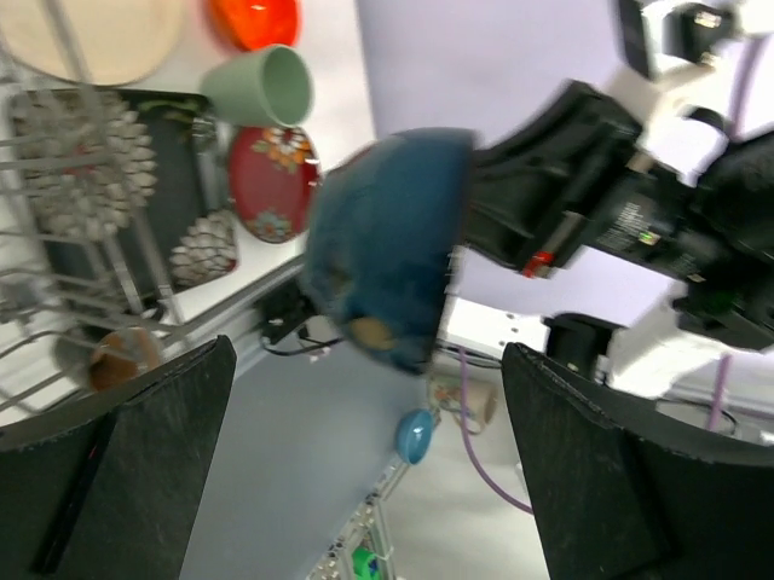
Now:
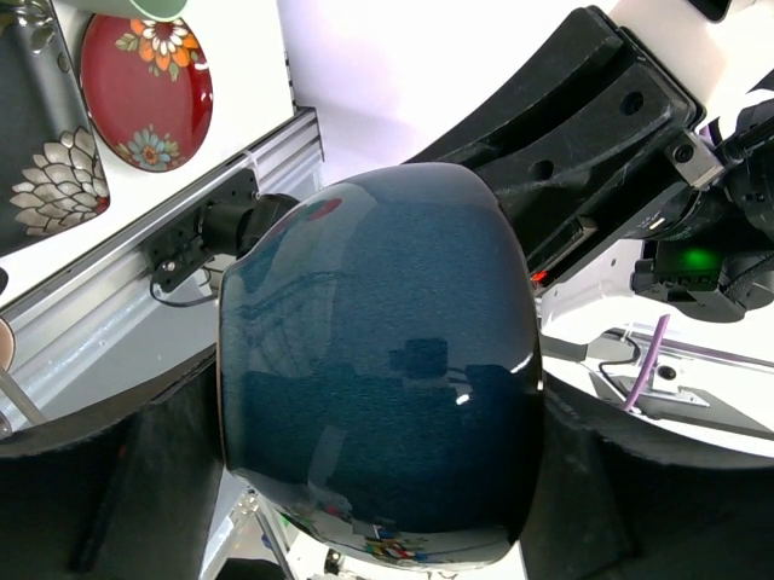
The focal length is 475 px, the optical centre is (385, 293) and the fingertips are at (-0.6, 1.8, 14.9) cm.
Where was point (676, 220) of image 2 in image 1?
[671, 241]
